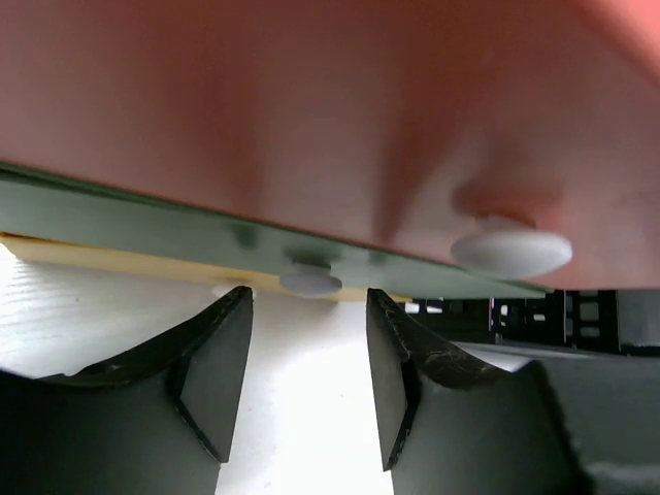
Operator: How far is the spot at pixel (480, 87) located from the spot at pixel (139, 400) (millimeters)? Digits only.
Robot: 62
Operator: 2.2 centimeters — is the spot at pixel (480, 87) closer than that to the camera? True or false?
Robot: False
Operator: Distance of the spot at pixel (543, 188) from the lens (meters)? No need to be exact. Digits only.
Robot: 0.06
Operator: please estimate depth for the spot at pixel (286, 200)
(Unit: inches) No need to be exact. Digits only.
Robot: 3
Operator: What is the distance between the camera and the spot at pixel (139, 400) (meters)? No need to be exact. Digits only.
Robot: 0.06
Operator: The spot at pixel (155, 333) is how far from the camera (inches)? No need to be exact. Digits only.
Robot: 8
